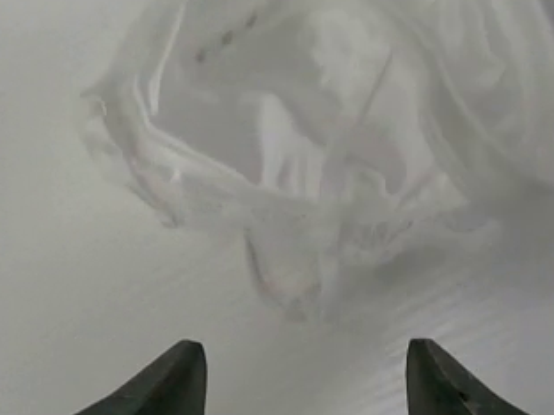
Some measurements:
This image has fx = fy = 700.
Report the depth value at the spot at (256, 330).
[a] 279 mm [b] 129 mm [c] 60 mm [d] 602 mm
[a] 279 mm
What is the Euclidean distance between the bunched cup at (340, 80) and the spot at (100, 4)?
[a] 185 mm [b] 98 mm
[b] 98 mm
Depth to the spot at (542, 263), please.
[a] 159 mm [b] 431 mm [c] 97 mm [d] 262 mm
[d] 262 mm
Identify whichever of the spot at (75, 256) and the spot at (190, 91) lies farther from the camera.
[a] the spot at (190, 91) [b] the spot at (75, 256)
[b] the spot at (75, 256)
